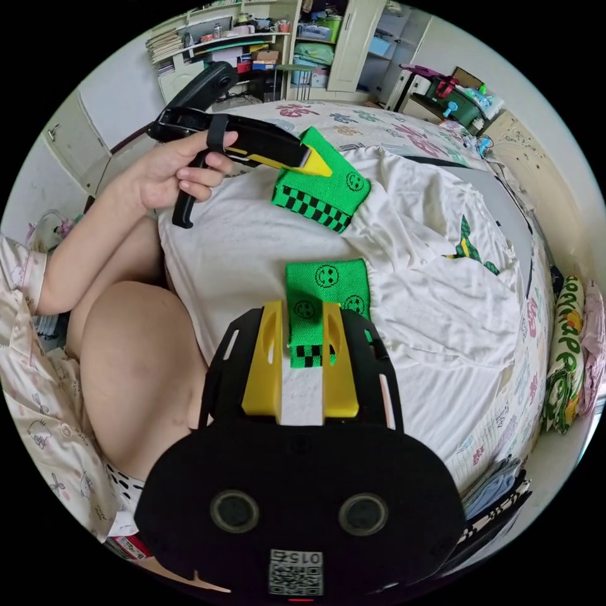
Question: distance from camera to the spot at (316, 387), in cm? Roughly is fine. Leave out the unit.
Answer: 23

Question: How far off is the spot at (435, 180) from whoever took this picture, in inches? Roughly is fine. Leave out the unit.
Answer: 15

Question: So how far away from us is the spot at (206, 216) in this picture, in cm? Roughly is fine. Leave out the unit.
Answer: 25

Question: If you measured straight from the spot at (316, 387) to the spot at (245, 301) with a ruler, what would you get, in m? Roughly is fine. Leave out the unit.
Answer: 0.15

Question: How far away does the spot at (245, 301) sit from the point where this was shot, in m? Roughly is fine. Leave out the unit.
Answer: 0.24

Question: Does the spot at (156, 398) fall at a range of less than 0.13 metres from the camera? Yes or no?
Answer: no

